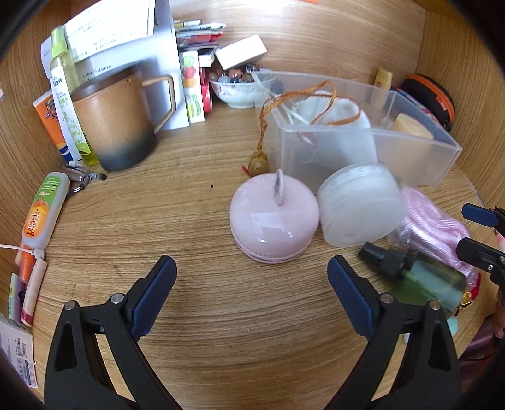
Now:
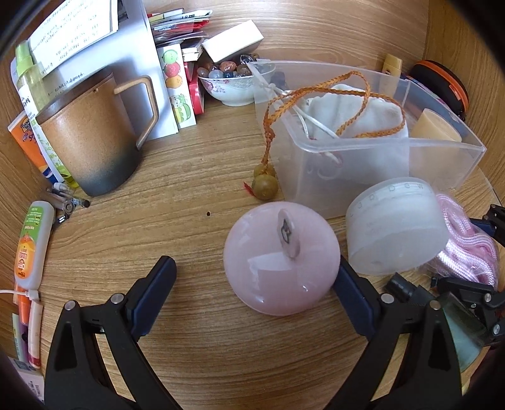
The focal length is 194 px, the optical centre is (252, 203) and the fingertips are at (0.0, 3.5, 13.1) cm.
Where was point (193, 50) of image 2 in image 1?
[208, 57]
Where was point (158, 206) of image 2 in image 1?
[170, 179]
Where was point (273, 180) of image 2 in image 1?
[265, 163]
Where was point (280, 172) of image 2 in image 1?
[272, 160]
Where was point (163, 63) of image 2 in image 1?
[182, 66]
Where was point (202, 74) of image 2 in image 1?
[213, 78]
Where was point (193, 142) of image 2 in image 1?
[201, 134]
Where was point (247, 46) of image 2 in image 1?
[253, 57]
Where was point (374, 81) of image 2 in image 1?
[365, 93]
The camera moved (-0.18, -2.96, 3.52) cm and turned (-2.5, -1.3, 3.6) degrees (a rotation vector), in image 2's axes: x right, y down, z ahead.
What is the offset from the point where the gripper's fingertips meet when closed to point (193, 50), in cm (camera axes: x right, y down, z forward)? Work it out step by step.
In image 1: (208, 57)
Lens distortion: too large to triangulate
Depth ≈ 15.4 cm
Right of the camera ≈ -6.3 cm
Down from the camera ≈ -16.6 cm
From the fingertips = (right, down, depth) − fingertips = (-6.3, -16.6, 15.4) − (0.0, 3.5, 13.1) = (-6.3, -20.1, 2.3) cm
Between the fingers? no
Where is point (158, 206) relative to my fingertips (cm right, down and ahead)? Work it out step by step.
In image 1: (170, 179)
Lens distortion: small
With the camera's turn undone = (170, 179) rotated by (2.5, 1.3, -3.6) degrees = (173, 176)
Parallax in y = 176 − 206 = -30 px
Pixels from centre = 176 − 203 = -27 px
Depth = (focal length × move down − pixels from centre × move ahead) ÷ parallax = (194 × (-2.96) − (-27) × 3.52) ÷ (-30) = (-574.24 − (-95.04)) ÷ (-30) = -479.2 ÷ (-30) = 16.0 cm
Right of the camera ≈ -8.4 cm
Down from the camera ≈ 0.2 cm
From the fingertips = (right, down, depth) − fingertips = (-8.4, 0.2, 16.0) − (0.0, 3.5, 13.1) = (-8.4, -3.3, 2.9) cm
Between the fingers? no
